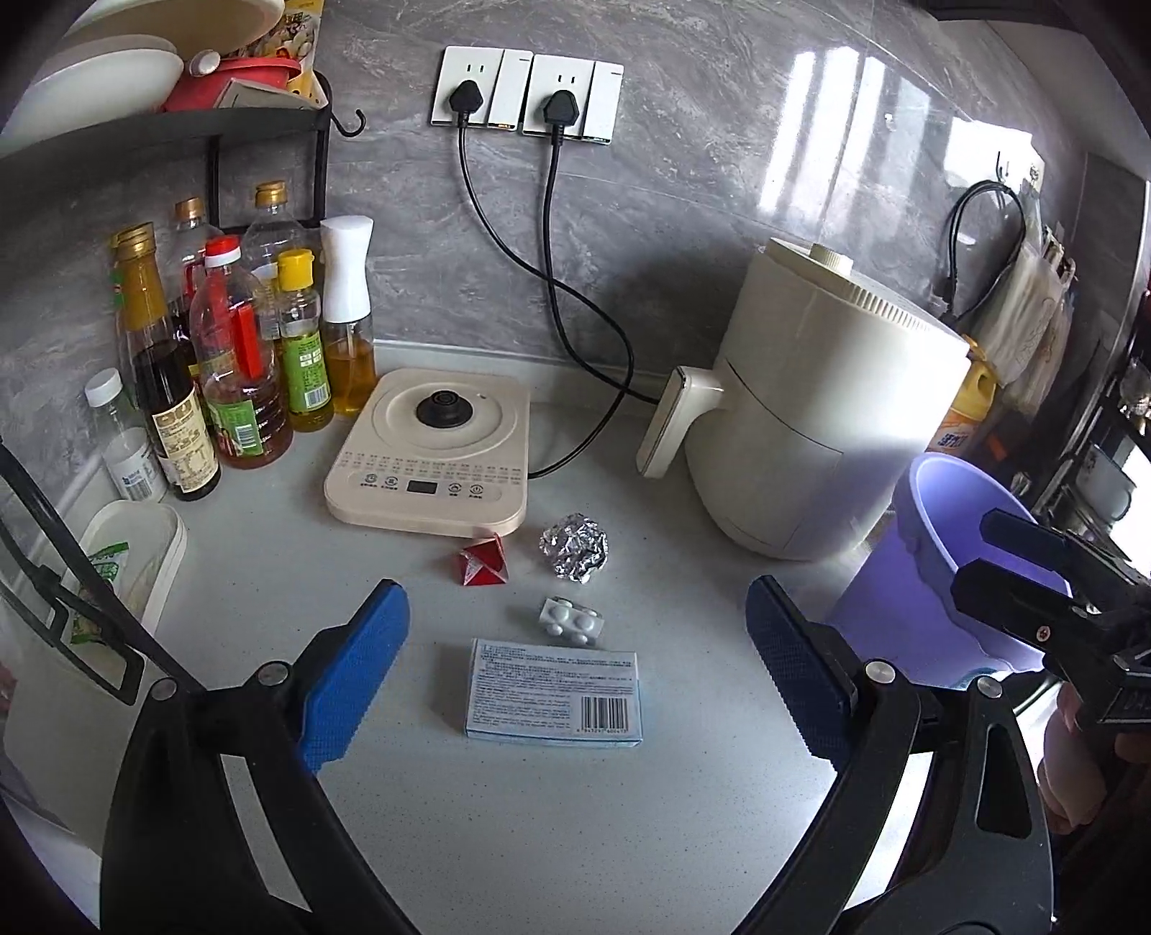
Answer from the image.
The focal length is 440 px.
If the cream air fryer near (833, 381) were shoved sideways into the foil wrapper, which side of the cream air fryer would take the hit, right or left, as the camera sees it?

left

Seen from the camera, does reaching the cream air fryer from its right put the hand between the foil wrapper and the cream air fryer?

no

If y coordinates were measured upward from the bottom edge of the photo, which of the foil wrapper or the cream air fryer would have the larger y?

the cream air fryer

A scan reads the image's pixels row by row starting from the top. Which does it reach first, the cream air fryer or the foil wrapper?

the cream air fryer

